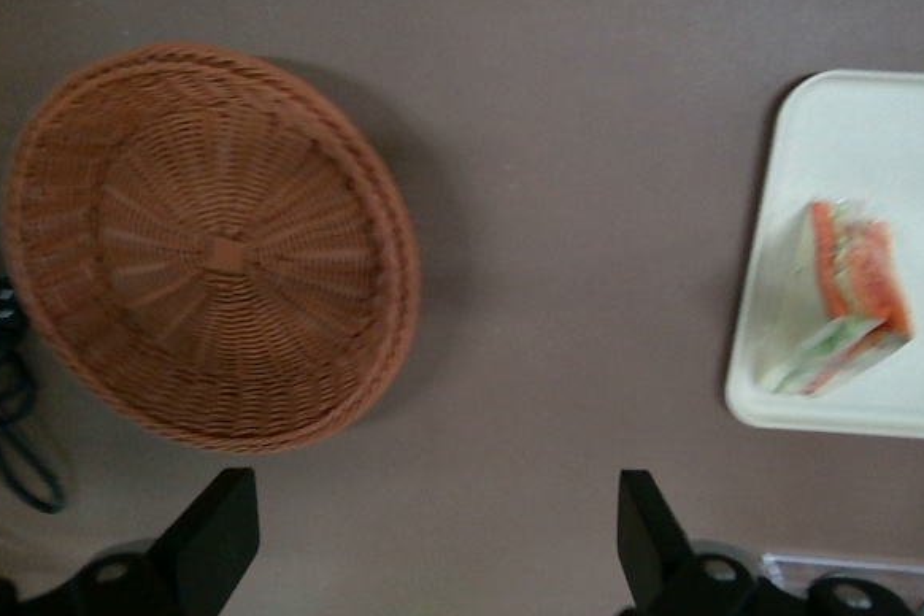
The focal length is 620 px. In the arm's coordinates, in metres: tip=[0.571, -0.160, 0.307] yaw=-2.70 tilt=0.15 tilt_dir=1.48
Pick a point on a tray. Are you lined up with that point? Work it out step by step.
Tray: at (899, 142)
Spot straight below the gripper: (501, 230)
Error right in the image ≈ 0.269 m
Error up in the image ≈ 0.062 m
Image right, in the arm's axes = (cos(yaw), sin(yaw)) = (cos(-2.70), sin(-2.70)) = (-0.904, -0.427)
Image up, in the arm's axes = (-sin(yaw), cos(yaw)) = (0.427, -0.904)
Move = error right × image right + error up × image up = 0.269 × (-0.904, -0.427) + 0.062 × (0.427, -0.904) = (-0.217, -0.171) m
Goal = tip + move = (0.571, -0.160) + (-0.217, -0.171) = (0.354, -0.331) m
Distance to move = √((-0.217)² + (-0.171)²) = 0.276 m
Lined up (within 0.02 m)? 0.276 ≥ 0.02, so no
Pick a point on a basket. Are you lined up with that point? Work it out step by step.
Basket: at (210, 245)
Spot straight below the gripper: (501, 230)
Error right in the image ≈ -0.220 m
Error up in the image ≈ -0.010 m
Image right, in the arm's axes = (cos(yaw), sin(yaw)) = (cos(-2.70), sin(-2.70)) = (-0.904, -0.427)
Image up, in the arm's axes = (-sin(yaw), cos(yaw)) = (0.427, -0.904)
Move = error right × image right + error up × image up = -0.220 × (-0.904, -0.427) + (-0.010) × (0.427, -0.904) = (0.195, 0.103) m
Goal = tip + move = (0.571, -0.160) + (0.195, 0.103) = (0.766, -0.057) m
Distance to move = √(0.195² + 0.103²) = 0.221 m
Lined up (within 0.02 m)? 0.221 ≥ 0.02, so no
